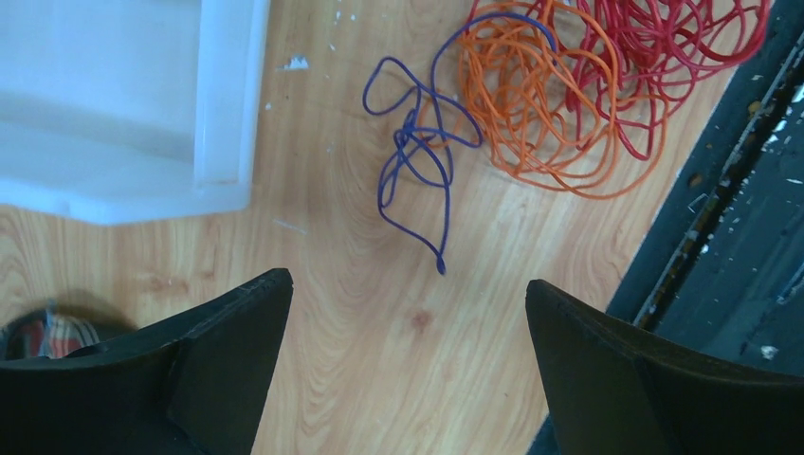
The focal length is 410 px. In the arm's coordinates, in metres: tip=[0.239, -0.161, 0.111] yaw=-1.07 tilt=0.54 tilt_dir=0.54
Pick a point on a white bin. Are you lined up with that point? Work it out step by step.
White bin: pixel (132, 73)
Spot straight below the gripper: (414, 206)
Error right in the image ≈ -0.152 m
Error up in the image ≈ 0.074 m
Image right, in the arm's axes = (cos(yaw), sin(yaw)) = (cos(-1.07), sin(-1.07)) = (0.480, -0.877)
Image up, in the arm's axes = (-sin(yaw), cos(yaw)) = (0.877, 0.480)
Move = error right × image right + error up × image up = -0.152 × (0.480, -0.877) + 0.074 × (0.877, 0.480) = (-0.008, 0.169) m
New position = tip + move = (0.239, -0.161) + (-0.008, 0.169) = (0.231, 0.008) m
Distance to move = √((-0.008)² + 0.169²) = 0.169 m
Lined up (within 0.02 m)? 0.169 ≥ 0.02, so no
